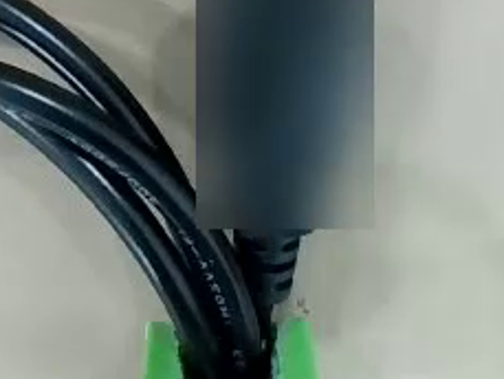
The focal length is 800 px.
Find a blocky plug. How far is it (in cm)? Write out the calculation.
Location: (287, 109)
Opposite edges: (196, 136), (373, 136)
Span in pixels = 373 − 196 = 177 px
Physical span ≈ 2.6 cm
Depth = focal length × physical span ÷ span in pixels = 800 × 2.6 ÷ 177 = 11.8 cm
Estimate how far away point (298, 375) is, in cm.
12.4
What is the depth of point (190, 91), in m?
0.143
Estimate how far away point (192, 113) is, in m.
0.145
